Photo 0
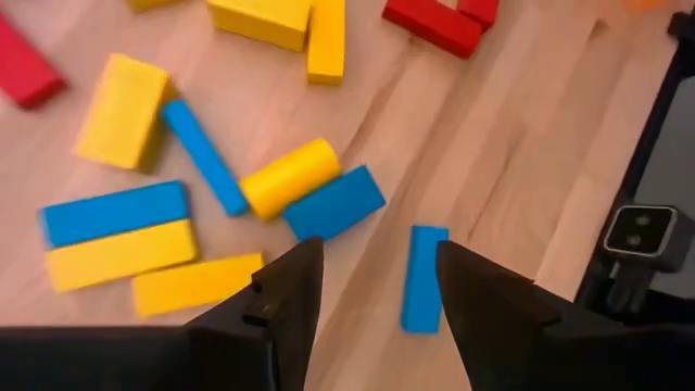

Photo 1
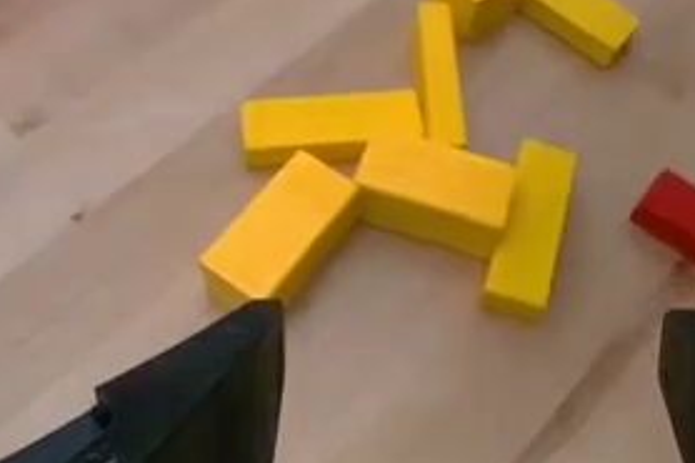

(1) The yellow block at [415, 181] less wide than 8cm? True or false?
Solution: True.
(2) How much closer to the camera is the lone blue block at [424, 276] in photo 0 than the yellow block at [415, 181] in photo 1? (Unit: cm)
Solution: 6.6cm.
